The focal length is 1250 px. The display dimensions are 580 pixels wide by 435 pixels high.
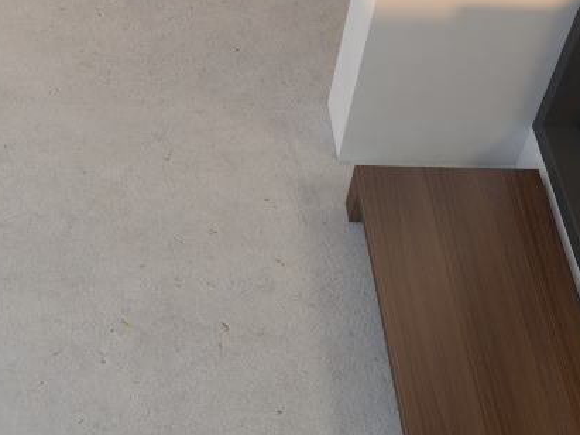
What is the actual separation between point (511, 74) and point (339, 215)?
405 mm

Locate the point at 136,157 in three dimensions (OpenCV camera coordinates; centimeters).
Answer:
(-30, -11, 239)

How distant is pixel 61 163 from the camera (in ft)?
7.70

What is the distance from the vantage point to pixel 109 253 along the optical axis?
2.21 m

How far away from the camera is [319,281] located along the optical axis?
2.23 m

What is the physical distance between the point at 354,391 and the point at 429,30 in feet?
2.15

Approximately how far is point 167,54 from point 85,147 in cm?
33

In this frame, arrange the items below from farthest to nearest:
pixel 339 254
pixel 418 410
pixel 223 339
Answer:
pixel 339 254 → pixel 223 339 → pixel 418 410

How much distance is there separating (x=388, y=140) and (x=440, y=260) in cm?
35

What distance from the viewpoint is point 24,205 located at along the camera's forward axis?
2.26 metres

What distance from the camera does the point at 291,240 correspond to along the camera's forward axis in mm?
2293

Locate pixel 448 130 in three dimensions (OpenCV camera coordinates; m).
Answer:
(0.30, -0.16, 2.43)

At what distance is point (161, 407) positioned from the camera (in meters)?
2.00

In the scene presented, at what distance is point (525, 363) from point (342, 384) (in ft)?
0.99

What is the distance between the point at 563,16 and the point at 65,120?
947 millimetres

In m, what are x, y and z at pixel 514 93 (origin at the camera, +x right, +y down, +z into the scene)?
(0.42, -0.23, 2.38)

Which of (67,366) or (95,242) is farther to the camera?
(95,242)

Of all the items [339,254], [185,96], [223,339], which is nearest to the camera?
[223,339]

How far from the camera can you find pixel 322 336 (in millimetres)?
2149

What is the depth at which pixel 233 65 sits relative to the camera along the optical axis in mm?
2610

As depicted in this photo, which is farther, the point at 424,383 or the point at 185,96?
the point at 185,96

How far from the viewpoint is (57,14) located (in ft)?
8.67

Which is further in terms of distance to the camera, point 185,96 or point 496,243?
point 185,96
